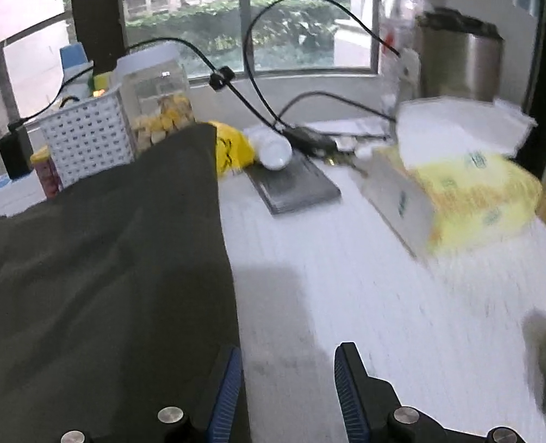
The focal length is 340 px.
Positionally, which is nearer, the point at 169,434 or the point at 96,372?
the point at 169,434

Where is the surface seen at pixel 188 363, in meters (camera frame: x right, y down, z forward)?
(-0.044, 0.072, 0.158)

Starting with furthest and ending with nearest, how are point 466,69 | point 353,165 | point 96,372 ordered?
point 353,165 > point 466,69 > point 96,372

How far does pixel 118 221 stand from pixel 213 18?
1.788m

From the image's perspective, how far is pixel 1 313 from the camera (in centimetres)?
19.1

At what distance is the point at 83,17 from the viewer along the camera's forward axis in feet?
1.123

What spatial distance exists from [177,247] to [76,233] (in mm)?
117

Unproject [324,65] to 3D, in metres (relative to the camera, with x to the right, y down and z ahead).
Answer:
(0.309, -0.991, 1.934)

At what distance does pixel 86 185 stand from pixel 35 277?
0.126 meters

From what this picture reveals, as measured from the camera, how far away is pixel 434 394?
13.8 cm

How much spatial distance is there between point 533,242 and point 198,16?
6.273ft

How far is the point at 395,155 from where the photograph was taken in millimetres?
231

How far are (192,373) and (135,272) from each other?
0.087m

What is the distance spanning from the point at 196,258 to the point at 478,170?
0.664 ft

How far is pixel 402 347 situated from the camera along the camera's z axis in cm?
16.4

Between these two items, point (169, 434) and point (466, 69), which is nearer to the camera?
point (169, 434)

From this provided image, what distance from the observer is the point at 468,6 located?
4.313 feet

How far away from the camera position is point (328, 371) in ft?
0.521

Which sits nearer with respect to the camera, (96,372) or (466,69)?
(96,372)

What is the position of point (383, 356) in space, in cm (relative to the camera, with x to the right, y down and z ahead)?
(5.9, 7.1, 16.2)

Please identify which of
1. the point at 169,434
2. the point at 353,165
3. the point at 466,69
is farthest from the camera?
the point at 353,165

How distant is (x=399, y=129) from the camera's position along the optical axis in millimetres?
209

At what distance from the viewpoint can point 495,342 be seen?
155 mm
